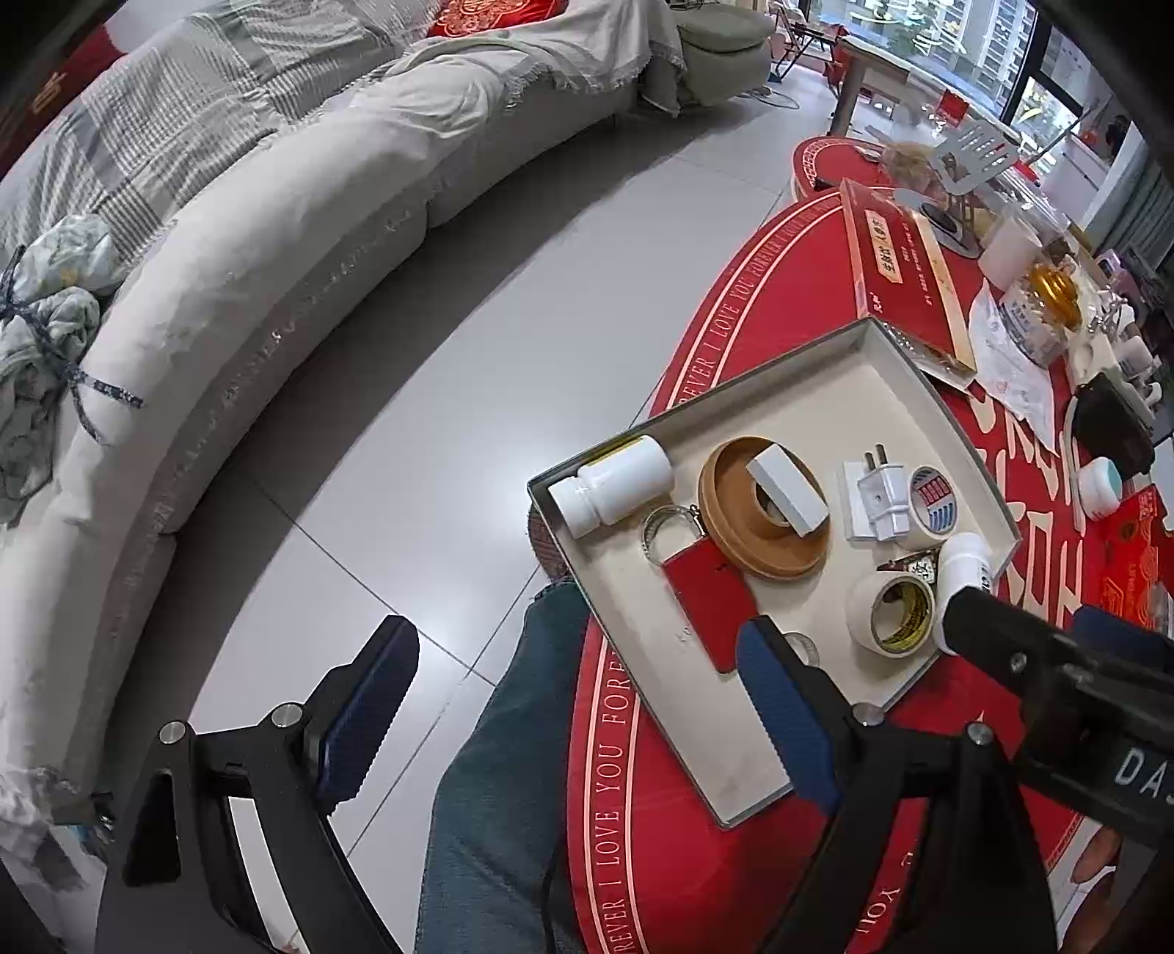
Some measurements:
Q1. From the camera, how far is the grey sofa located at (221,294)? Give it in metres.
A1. 0.428 metres

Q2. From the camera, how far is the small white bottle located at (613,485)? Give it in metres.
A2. 0.223 metres

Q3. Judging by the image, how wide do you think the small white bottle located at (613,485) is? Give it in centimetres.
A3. 3.3 centimetres

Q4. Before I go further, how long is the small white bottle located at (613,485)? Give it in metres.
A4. 0.062 metres

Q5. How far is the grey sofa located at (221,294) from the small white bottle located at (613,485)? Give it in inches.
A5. 24.2 inches

